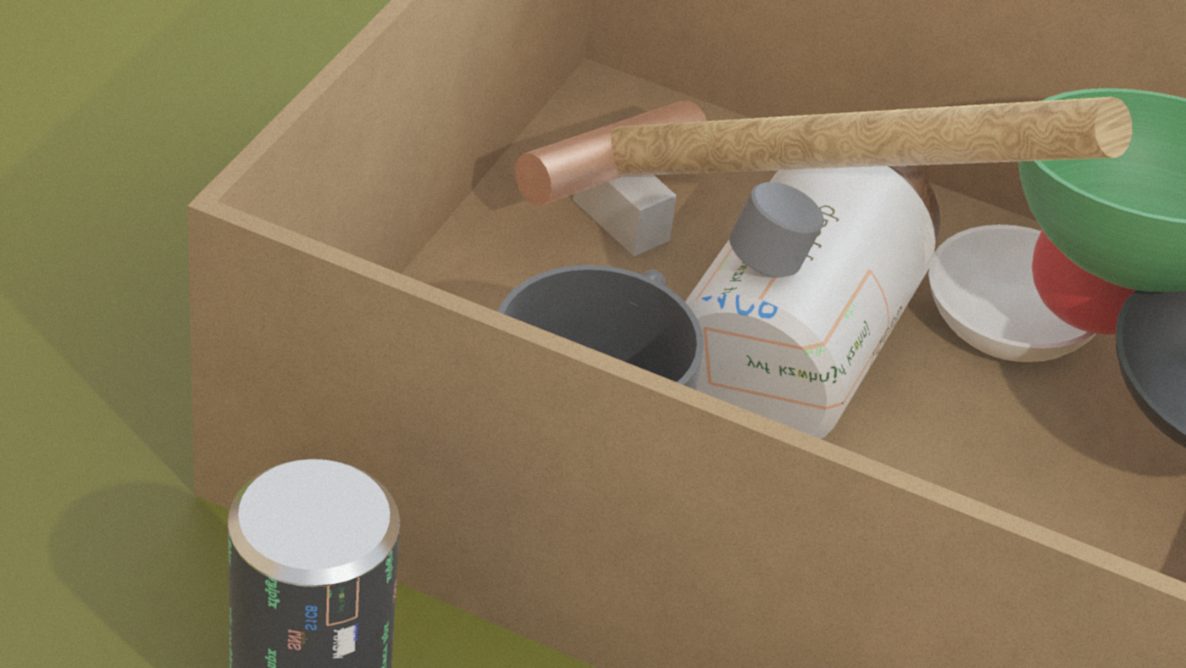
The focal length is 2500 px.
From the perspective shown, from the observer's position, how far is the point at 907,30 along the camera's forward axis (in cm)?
129.1

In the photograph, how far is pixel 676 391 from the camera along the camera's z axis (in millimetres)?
962

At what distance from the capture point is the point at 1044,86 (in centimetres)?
127.4

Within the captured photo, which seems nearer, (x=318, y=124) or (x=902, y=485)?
(x=902, y=485)

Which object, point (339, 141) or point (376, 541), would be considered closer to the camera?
point (376, 541)

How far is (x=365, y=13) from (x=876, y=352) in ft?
1.324

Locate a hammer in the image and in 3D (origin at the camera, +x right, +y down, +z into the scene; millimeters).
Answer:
[824, 141], at (106, -87, 1138)

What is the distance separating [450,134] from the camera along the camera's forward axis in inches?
48.90

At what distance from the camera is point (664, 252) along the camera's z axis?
4.199 feet

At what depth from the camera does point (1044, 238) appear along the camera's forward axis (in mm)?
1196

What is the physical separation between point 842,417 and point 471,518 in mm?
229

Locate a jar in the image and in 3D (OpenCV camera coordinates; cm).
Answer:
[822,308], at (10.4, -1.2, 113.2)

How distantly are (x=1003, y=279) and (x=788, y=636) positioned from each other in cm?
33.3

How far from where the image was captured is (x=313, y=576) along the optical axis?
94.1cm

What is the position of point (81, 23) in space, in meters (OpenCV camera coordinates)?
(-0.283, -0.172, 1.383)

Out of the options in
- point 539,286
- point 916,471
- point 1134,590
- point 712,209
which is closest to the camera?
point 1134,590

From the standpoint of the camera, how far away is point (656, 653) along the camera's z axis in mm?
1054

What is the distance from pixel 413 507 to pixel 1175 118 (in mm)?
408

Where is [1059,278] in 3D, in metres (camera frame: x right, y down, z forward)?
(0.221, -0.026, 1.184)
